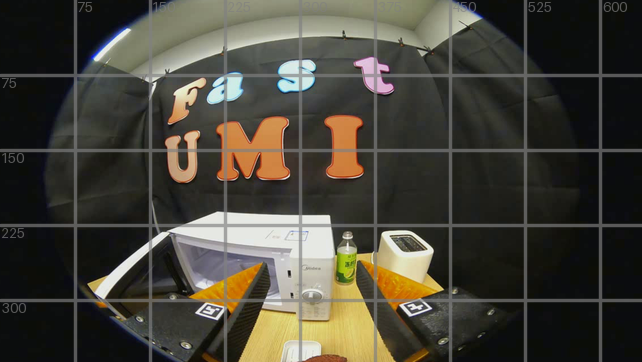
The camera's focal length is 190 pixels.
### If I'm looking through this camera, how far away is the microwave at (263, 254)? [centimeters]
~31.3 centimetres.

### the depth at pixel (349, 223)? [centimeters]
~73.3 centimetres.

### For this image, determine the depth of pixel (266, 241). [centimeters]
~33.0 centimetres.

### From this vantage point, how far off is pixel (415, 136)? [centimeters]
~72.0 centimetres.

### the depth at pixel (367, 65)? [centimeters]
~71.4 centimetres.

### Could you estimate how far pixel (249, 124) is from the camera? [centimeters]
~72.6 centimetres.

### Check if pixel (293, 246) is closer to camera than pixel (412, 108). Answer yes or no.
Yes.

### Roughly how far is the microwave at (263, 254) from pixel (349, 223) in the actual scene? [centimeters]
~48.2 centimetres.

